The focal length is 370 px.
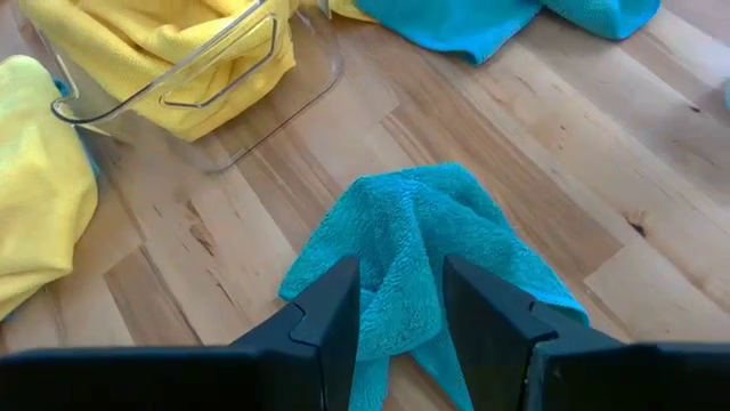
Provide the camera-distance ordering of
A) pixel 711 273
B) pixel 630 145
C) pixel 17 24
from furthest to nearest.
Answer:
pixel 17 24, pixel 630 145, pixel 711 273

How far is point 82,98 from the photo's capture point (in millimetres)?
337

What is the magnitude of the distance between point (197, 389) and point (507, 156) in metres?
0.248

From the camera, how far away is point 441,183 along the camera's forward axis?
23.0 centimetres

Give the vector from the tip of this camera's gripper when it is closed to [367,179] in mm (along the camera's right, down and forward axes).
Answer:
(-13, -35, 124)

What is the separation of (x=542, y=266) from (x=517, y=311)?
0.141 m

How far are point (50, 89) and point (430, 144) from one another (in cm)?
30.7

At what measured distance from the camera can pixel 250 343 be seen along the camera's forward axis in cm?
5.8

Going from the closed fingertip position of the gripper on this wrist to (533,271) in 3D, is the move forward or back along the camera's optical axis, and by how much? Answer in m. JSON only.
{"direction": "forward", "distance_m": 0.084}

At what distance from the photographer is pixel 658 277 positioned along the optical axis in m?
0.216

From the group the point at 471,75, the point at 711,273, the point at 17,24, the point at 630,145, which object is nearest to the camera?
the point at 711,273

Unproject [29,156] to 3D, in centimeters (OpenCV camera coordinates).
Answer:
(-24.8, -3.5, 26.4)

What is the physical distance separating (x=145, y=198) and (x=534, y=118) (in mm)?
303

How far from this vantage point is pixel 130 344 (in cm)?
26.6

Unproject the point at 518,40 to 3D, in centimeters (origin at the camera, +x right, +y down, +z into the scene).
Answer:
(10.9, -12.3, 27.3)

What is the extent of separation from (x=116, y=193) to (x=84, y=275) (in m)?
0.068

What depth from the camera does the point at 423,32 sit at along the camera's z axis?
280 mm

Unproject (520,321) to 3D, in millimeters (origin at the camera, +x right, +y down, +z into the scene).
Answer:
(27, 21, 66)

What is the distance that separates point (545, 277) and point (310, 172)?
0.171m

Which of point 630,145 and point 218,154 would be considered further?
point 218,154

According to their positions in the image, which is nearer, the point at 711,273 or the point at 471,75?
the point at 711,273

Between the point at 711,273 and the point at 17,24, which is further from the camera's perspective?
the point at 17,24

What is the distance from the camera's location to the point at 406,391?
22.3 cm

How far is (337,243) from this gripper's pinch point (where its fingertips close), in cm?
13.1

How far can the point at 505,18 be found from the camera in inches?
10.52

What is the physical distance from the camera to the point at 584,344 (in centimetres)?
5.8

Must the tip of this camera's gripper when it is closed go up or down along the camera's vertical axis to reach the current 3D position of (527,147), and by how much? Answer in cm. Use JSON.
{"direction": "up", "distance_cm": 5.8}
